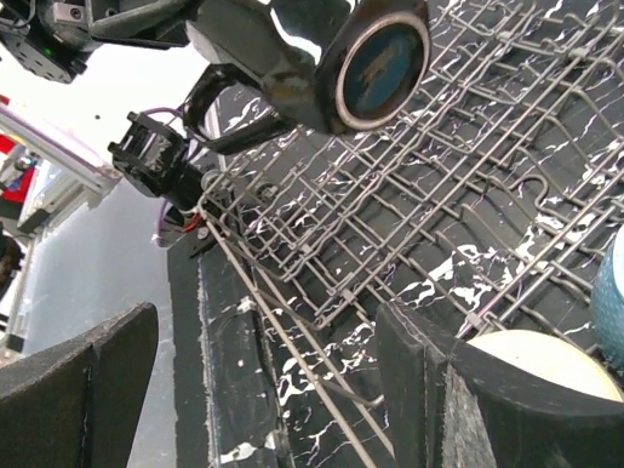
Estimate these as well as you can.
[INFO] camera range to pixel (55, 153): 880 millimeters
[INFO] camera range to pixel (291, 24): 185 millimeters
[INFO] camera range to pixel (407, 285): 412 millimeters
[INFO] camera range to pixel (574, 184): 371 millimeters
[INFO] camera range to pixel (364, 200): 493 millimeters
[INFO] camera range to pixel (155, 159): 583 millimeters
